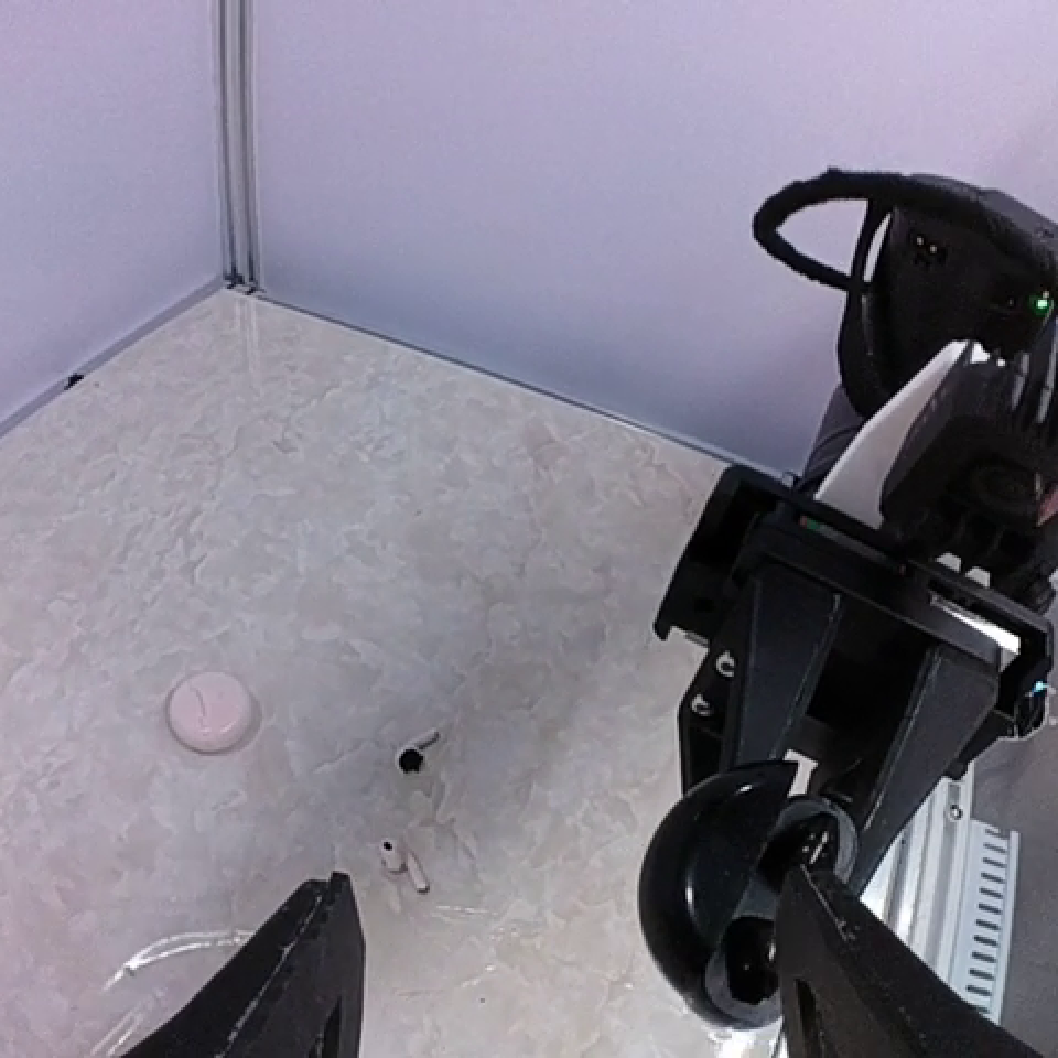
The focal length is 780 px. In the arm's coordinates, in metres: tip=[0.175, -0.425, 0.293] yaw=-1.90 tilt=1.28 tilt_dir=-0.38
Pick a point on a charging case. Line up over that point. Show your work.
Charging case: pixel (717, 902)
Going straight down, the gripper lands: below the image
Offset right in the image ~ 0.028 m
Offset up in the image ~ 0.010 m
Image right, in the arm's axes = (cos(yaw), sin(yaw)) = (cos(-1.90), sin(-1.90)) = (-0.323, -0.946)
Image up, in the arm's axes = (-sin(yaw), cos(yaw)) = (0.946, -0.323)
Move = offset right * image right + offset up * image up = 0.028 * (-0.323, -0.946) + 0.010 * (0.946, -0.323) = (0.000, -0.030) m
New position = tip + move = (0.175, -0.425) + (0.000, -0.030) = (0.175, -0.455) m
Distance to move = sqrt(0.000**2 + (-0.030)**2) = 0.030 m
Lined up already (within 0.02 m)? 0.030 >= 0.02, so no
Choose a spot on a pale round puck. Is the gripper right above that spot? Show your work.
Pale round puck: pixel (210, 713)
Going straight down, the gripper lands: below the image
Offset right in the image ~ -0.156 m
Offset up in the image ~ 0.188 m
Image right, in the arm's axes = (cos(yaw), sin(yaw)) = (cos(-1.90), sin(-1.90)) = (-0.323, -0.946)
Image up, in the arm's axes = (-sin(yaw), cos(yaw)) = (0.946, -0.323)
Move = offset right * image right + offset up * image up = -0.156 * (-0.323, -0.946) + 0.188 * (0.946, -0.323) = (0.228, 0.087) m
New position = tip + move = (0.175, -0.425) + (0.228, 0.087) = (0.403, -0.338) m
Distance to move = sqrt(0.228**2 + 0.087**2) = 0.244 m
Lined up (within 0.02 m)? 0.244 >= 0.02, so no
